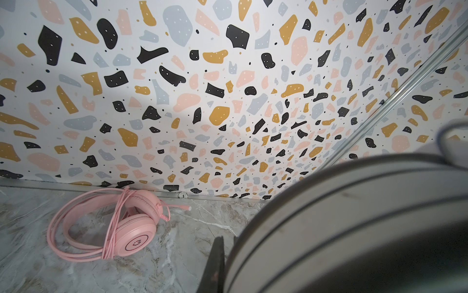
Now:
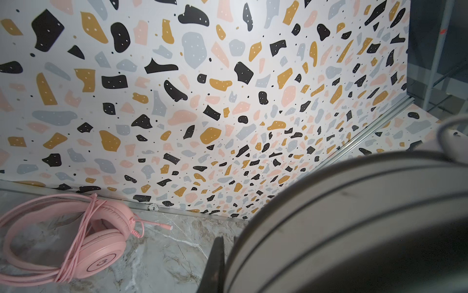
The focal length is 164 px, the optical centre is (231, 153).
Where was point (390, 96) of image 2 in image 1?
[452, 13]
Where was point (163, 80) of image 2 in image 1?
[157, 66]
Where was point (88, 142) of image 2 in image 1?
[112, 141]
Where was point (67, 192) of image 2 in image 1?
[108, 187]
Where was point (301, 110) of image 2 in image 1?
[320, 64]
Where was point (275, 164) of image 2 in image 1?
[300, 135]
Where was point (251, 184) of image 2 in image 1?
[278, 161]
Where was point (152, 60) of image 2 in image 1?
[141, 48]
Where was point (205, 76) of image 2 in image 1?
[197, 52]
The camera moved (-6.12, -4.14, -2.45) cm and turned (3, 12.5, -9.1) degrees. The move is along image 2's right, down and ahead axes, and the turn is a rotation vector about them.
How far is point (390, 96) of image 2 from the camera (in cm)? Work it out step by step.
Same point in image 1: (452, 13)
Lens distortion: small, but non-square pixels can throw off triangulation
Depth by eye ~ 68.4 cm
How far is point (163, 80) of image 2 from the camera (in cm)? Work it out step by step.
Same point in image 1: (157, 66)
Lens distortion: small, but non-square pixels can throw off triangulation
Depth by eye ~ 35.4 cm
